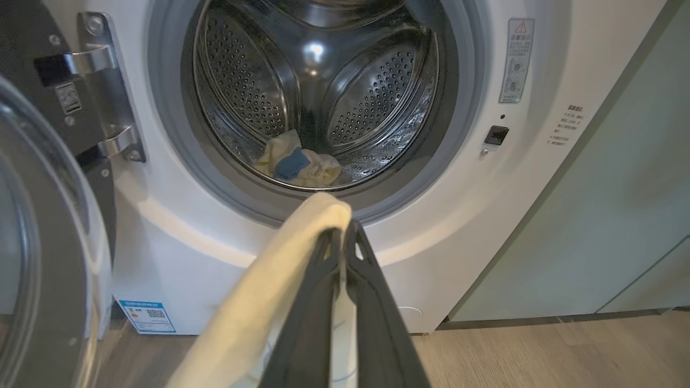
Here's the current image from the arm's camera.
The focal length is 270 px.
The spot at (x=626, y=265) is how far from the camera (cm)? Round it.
51
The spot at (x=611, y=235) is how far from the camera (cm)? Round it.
43
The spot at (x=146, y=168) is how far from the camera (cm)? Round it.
30
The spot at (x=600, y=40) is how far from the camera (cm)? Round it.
23
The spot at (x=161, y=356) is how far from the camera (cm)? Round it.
48
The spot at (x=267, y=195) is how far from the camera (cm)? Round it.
37
